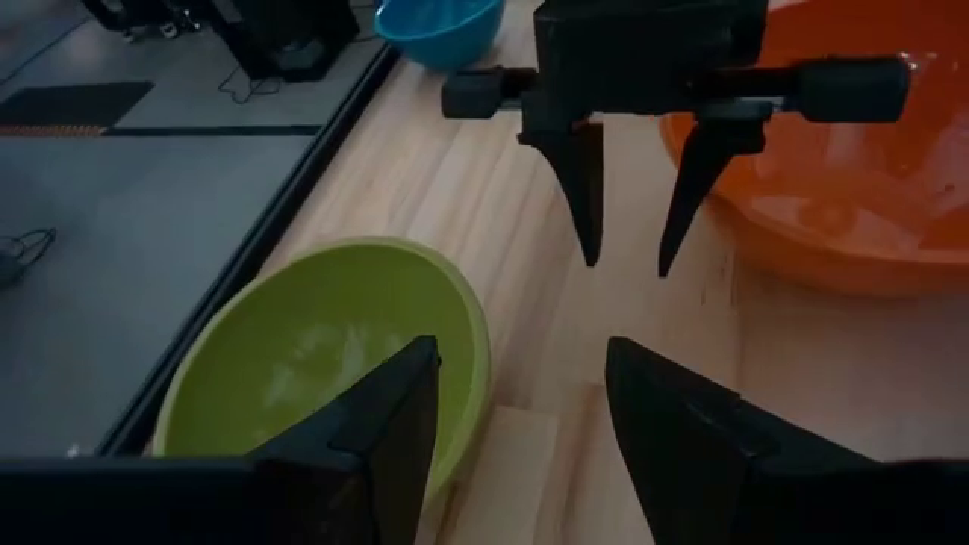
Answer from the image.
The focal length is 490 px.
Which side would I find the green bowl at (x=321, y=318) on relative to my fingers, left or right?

left

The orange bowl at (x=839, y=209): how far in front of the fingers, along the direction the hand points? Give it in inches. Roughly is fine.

9

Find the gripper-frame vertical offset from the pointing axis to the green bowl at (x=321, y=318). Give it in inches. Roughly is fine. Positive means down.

3

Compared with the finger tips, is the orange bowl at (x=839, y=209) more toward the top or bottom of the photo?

top

